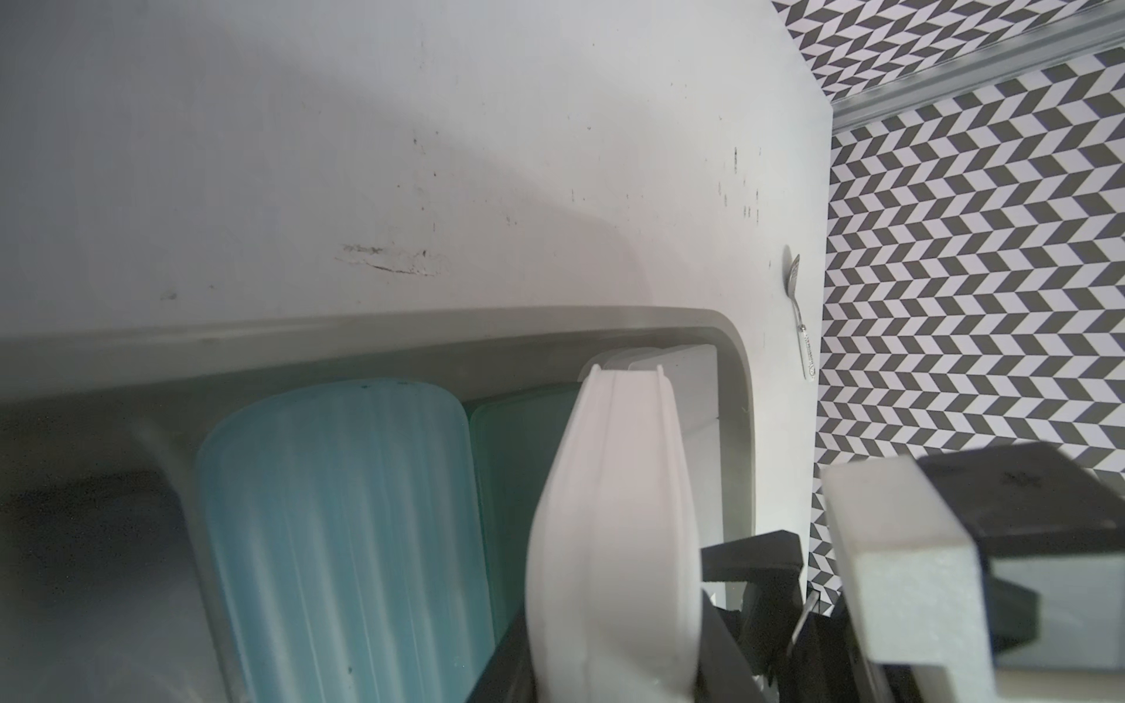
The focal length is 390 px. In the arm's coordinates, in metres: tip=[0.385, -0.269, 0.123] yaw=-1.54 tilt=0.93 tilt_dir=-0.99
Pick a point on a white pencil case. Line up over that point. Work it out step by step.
White pencil case: at (608, 517)
Where the gripper would land: (431, 508)
Gap right in the image ≈ -0.012 m, ignoring height (the point only appears right of the landing spot because of the viewpoint)
Gap up in the image ≈ 0.024 m, ignoring height (the point only appears below the landing spot because of the viewpoint)
Image right, in the arm's axes = (cos(yaw), sin(yaw)) = (cos(-1.54), sin(-1.54)) = (0.031, -1.000)
Image up, in the arm's axes = (-sin(yaw), cos(yaw)) = (1.000, 0.031)
Move = gap right * image right + gap up * image up = -0.012 * (0.031, -1.000) + 0.024 * (1.000, 0.031) = (0.024, 0.013) m
Target = tip + move = (0.385, -0.269) + (0.024, 0.013) = (0.409, -0.256) m
Length of the move = sqrt(0.024^2 + 0.013^2) = 0.027 m
Lined up to begin with (within 0.02 m)? 0.027 >= 0.02, so no
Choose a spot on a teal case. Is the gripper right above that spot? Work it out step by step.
Teal case: at (340, 517)
Where the gripper would land: (431, 508)
Gap right in the image ≈ -0.029 m
Gap up in the image ≈ 0.005 m, ignoring height (the point only appears below the landing spot because of the viewpoint)
Image right, in the arm's axes = (cos(yaw), sin(yaw)) = (cos(-1.54), sin(-1.54)) = (0.031, -1.000)
Image up, in the arm's axes = (-sin(yaw), cos(yaw)) = (1.000, 0.031)
Move = gap right * image right + gap up * image up = -0.029 * (0.031, -1.000) + 0.005 * (1.000, 0.031) = (0.004, 0.029) m
Target = tip + move = (0.385, -0.269) + (0.004, 0.029) = (0.389, -0.240) m
Length of the move = sqrt(0.004^2 + 0.029^2) = 0.029 m
Lined up (within 0.02 m)? 0.029 >= 0.02, so no
